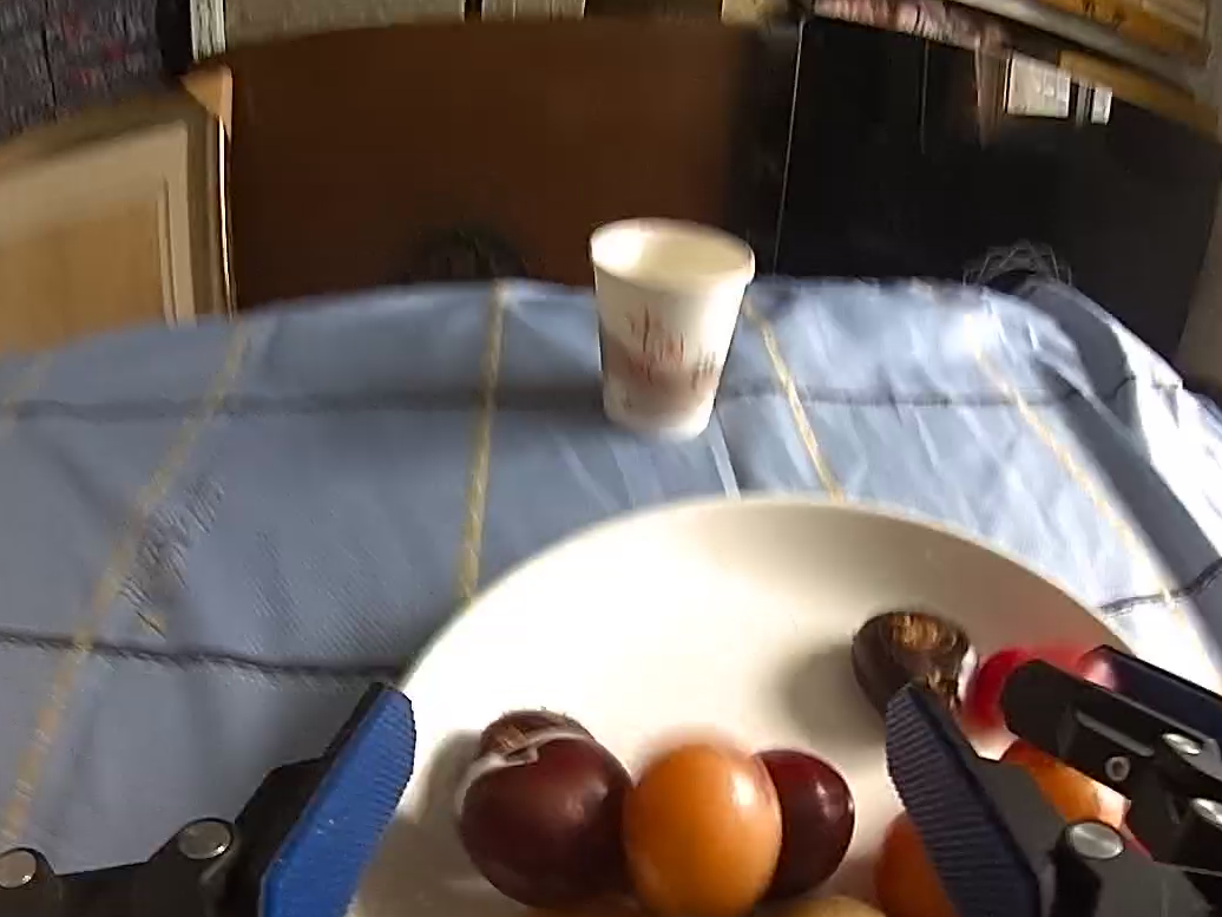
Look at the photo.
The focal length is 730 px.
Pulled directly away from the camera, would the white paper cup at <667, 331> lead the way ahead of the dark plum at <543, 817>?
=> yes
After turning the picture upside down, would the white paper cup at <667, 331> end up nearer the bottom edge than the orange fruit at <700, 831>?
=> yes
